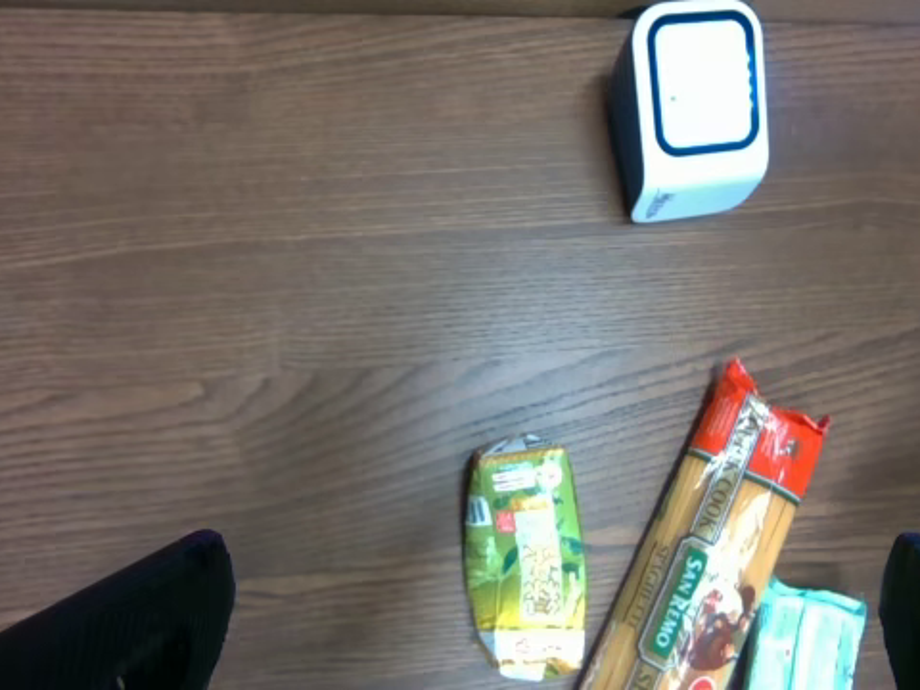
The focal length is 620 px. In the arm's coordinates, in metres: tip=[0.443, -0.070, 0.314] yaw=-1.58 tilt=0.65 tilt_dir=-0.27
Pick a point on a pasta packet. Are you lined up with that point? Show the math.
Pasta packet: at (522, 518)
Where the gripper would land, going straight down: (455, 480)
Offset right in the picture ≈ 0.038 m
Offset up in the picture ≈ -0.021 m
Picture right, in the arm's axes = (cos(yaw), sin(yaw)) = (cos(-1.58), sin(-1.58)) = (-0.009, -1.000)
Picture up, in the arm's axes = (-sin(yaw), cos(yaw)) = (1.000, -0.009)
Move = offset right · picture right + offset up · picture up = 0.038 · (-0.009, -1.000) + (-0.021) · (1.000, -0.009) = (-0.021, -0.038) m
Target = tip + move = (0.443, -0.070) + (-0.021, -0.038) = (0.422, -0.108) m
Length of the move = √((-0.021)² + (-0.038)²) = 0.043 m
Lined up (within 0.02 m)? 0.043 ≥ 0.02, so no
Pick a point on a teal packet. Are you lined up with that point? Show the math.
Teal packet: at (807, 621)
Where the gripper would land, going straight down: (455, 480)
Offset right in the picture ≈ 0.227 m
Offset up in the picture ≈ -0.090 m
Picture right, in the arm's axes = (cos(yaw), sin(yaw)) = (cos(-1.58), sin(-1.58)) = (-0.009, -1.000)
Picture up, in the arm's axes = (-sin(yaw), cos(yaw)) = (1.000, -0.009)
Move = offset right · picture right + offset up · picture up = 0.227 · (-0.009, -1.000) + (-0.090) · (1.000, -0.009) = (-0.092, -0.226) m
Target = tip + move = (0.443, -0.070) + (-0.092, -0.226) = (0.351, -0.296) m
Length of the move = √((-0.092)² + (-0.226)²) = 0.244 m
Lined up (within 0.02 m)? 0.244 ≥ 0.02, so no
